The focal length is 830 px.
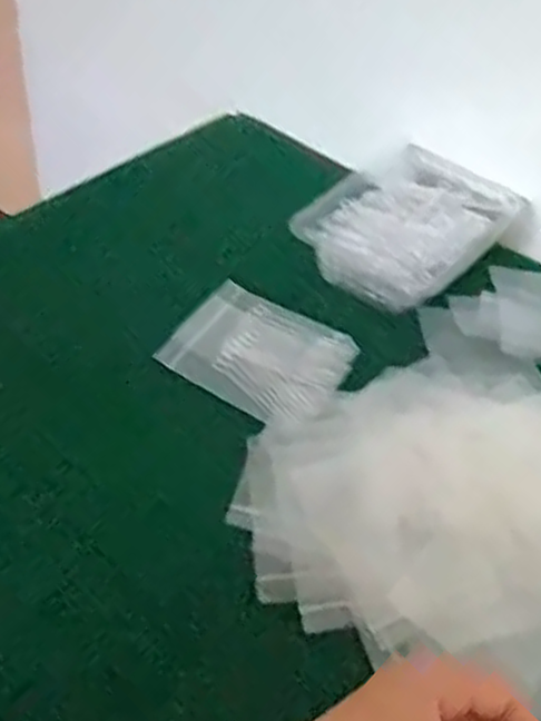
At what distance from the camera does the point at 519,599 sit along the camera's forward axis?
0.466m

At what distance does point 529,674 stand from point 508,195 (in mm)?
399

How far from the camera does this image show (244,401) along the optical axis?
57.3 centimetres

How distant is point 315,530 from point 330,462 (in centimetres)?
5.2

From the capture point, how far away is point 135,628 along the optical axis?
0.462 metres

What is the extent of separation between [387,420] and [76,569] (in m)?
0.217

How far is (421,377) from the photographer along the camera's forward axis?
56.7cm

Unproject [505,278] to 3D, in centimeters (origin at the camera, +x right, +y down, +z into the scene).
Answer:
(19.1, -6.6, 67.2)

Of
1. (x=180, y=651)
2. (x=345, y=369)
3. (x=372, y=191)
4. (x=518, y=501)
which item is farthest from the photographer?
(x=372, y=191)

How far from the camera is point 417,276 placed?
0.638m

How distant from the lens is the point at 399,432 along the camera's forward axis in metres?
0.535

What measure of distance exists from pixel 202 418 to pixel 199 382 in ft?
0.116

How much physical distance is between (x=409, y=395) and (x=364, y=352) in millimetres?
71

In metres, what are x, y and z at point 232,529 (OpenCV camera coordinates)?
(-0.023, 0.101, 0.497)

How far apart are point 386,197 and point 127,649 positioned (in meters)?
0.416

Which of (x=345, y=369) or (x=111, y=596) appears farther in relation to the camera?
(x=345, y=369)

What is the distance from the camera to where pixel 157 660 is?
1.501ft

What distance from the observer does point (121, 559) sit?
474mm

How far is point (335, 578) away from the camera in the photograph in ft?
1.541

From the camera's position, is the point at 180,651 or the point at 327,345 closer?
the point at 180,651

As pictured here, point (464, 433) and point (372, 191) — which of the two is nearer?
point (464, 433)

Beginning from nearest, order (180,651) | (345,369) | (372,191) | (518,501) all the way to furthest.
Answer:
(180,651)
(518,501)
(345,369)
(372,191)

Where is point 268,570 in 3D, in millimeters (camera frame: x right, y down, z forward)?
(-1, 121, 478)
